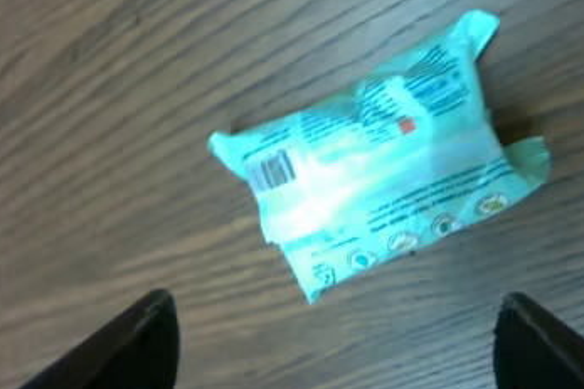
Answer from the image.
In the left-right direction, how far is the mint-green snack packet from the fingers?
Right 16 mm.
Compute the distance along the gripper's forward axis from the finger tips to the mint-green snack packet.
105 mm.
